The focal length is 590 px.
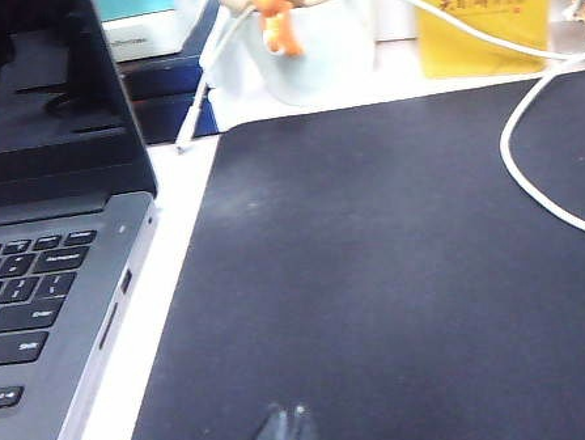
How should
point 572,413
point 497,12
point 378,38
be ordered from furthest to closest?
1. point 378,38
2. point 497,12
3. point 572,413

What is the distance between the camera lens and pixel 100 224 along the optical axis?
13.11 inches

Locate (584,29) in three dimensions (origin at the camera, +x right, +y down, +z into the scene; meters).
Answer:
(0.191, -0.125, 0.371)

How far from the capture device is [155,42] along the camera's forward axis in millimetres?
403

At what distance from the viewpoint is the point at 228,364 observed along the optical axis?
0.849 feet

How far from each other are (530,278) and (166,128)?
10.22 inches

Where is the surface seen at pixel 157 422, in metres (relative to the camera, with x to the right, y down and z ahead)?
(-0.052, 0.079, 0.246)

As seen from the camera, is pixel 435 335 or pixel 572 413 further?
pixel 435 335

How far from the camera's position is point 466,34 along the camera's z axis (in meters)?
0.374

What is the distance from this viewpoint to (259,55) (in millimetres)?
389

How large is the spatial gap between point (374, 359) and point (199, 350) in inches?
3.06

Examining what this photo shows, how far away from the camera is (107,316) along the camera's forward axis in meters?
0.282

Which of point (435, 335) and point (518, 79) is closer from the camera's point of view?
point (435, 335)

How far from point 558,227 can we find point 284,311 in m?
0.134

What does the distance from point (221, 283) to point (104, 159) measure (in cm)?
10.7

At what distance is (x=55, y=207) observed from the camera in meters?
0.352

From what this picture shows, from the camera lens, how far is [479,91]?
0.376m

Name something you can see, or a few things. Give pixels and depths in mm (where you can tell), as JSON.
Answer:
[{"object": "black mat", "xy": [446, 292], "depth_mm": 258}, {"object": "white cable", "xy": [567, 216]}]
